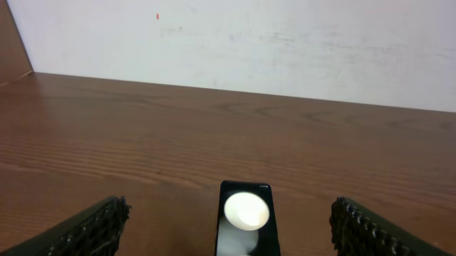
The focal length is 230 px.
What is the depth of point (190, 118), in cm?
47.9
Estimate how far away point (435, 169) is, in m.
0.40
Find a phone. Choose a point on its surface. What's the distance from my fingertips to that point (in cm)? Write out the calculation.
Where the fingertips would meet: pixel (227, 209), depth: about 9.5 cm
Phone: pixel (247, 235), depth: about 25.7 cm
Ahead = object depth - fingertip depth = 25.7 - 9.5 = 16.2 cm
Right of the fingertips: about 2.1 cm
Down from the fingertips: about 8.7 cm
Distance = sqrt(ahead^2 + right^2 + down^2) = sqrt(16.2^2 + 2.1^2 + 8.7^2) = 18.5 cm
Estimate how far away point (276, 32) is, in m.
0.54
